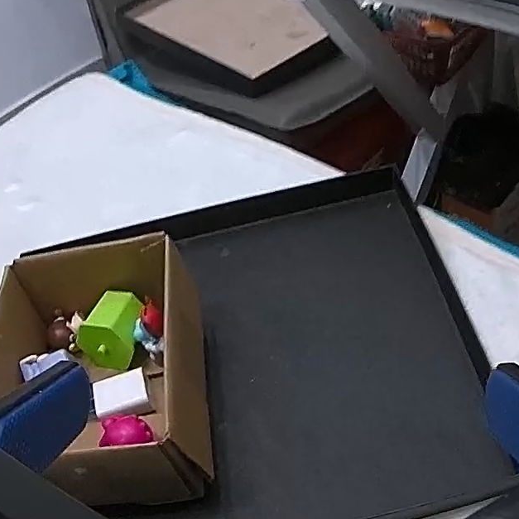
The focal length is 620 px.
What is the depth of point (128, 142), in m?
0.756
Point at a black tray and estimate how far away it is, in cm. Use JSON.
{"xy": [348, 368], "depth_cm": 46.3}
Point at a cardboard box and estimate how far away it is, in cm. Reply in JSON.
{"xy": [169, 469], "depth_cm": 35.0}
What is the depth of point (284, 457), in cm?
41.3
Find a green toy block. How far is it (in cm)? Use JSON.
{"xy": [104, 335], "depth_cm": 45.6}
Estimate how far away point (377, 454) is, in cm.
40.5
